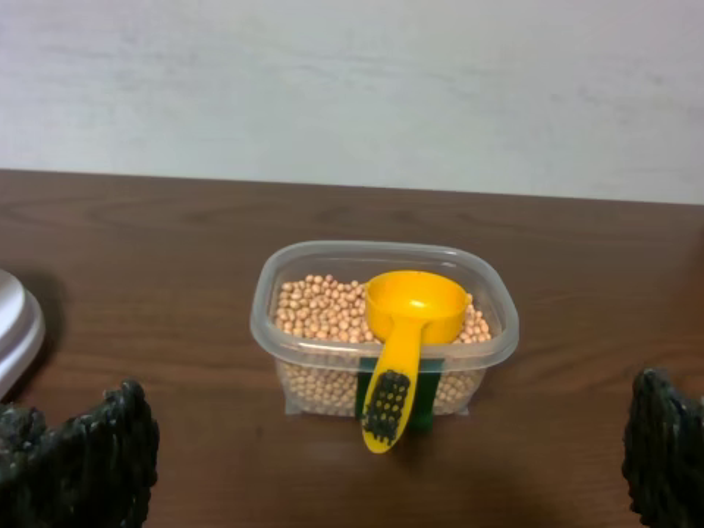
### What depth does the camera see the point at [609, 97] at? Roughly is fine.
22 in

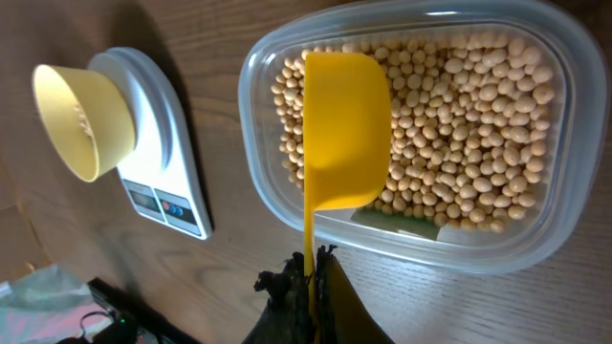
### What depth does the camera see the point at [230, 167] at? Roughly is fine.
13 in

